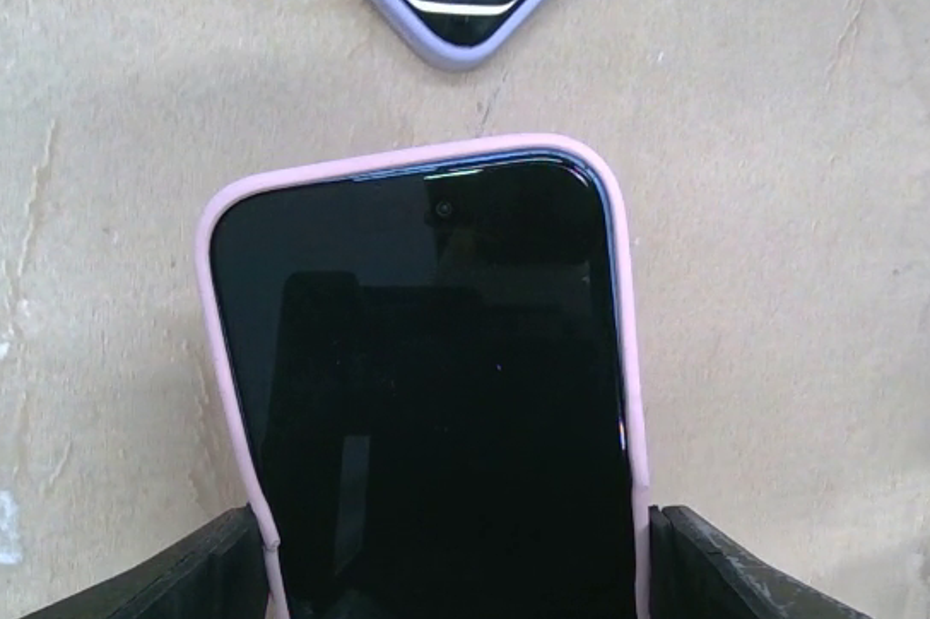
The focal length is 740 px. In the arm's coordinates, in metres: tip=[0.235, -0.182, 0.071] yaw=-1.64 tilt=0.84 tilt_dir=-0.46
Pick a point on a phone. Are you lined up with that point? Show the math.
Phone: pixel (426, 409)
Where the gripper would land if lowered straight down: (464, 522)
Offset right in the image ~ -0.013 m
Offset up in the image ~ 0.024 m
Image right, in the arm's axes = (cos(yaw), sin(yaw)) = (cos(-1.64), sin(-1.64)) = (-0.069, -0.998)
Image up, in the arm's axes = (-sin(yaw), cos(yaw)) = (0.998, -0.069)
Move = offset right * image right + offset up * image up = -0.013 * (-0.069, -0.998) + 0.024 * (0.998, -0.069) = (0.025, 0.011) m
New position = tip + move = (0.235, -0.182) + (0.025, 0.011) = (0.260, -0.171) m
Length of the move = sqrt(0.025**2 + 0.011**2) = 0.027 m
Lined up (within 0.02 m)? 0.027 >= 0.02, so no
